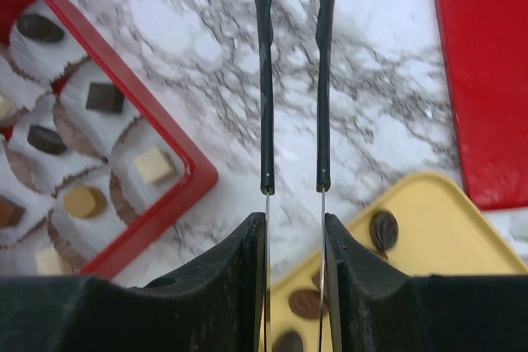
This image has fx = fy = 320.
> In OpenGL-style texture coordinates with v = 0 at the bottom of the image, which has the smaller v, the cream square seen at (153, 163) or the dark square seen at (104, 100)?
the cream square
> If the left half of the photo were blacked out, could you still see the dark square seen at (104, 100)?
no
> If you cropped rows off the bottom of the photo one at a time, which of the cream square seen at (153, 163) or the dark square seen at (104, 100) would disappear first?
the cream square
